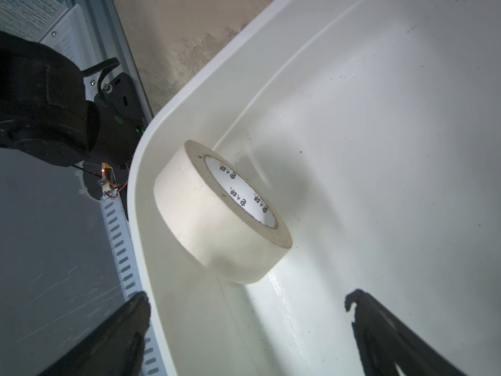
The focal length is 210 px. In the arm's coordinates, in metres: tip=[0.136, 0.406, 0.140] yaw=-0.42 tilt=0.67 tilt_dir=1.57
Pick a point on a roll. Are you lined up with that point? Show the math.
Roll: at (221, 218)
Where the gripper would land if it went straight down: (291, 258)
Offset right in the image: about -0.026 m
Offset up in the image: about 0.037 m
Image right, in the arm's axes = (cos(yaw), sin(yaw)) = (cos(-0.42), sin(-0.42)) = (0.913, -0.408)
Image up, in the arm's axes = (-sin(yaw), cos(yaw)) = (0.408, 0.913)
Move = offset right * image right + offset up * image up = -0.026 * (0.913, -0.408) + 0.037 * (0.408, 0.913) = (-0.009, 0.044) m
New position = tip + move = (0.136, 0.406) + (-0.009, 0.044) = (0.127, 0.450) m
Distance to move = sqrt((-0.009)^2 + 0.044^2) = 0.045 m
Lined up (within 0.02 m)? 0.045 >= 0.02, so no
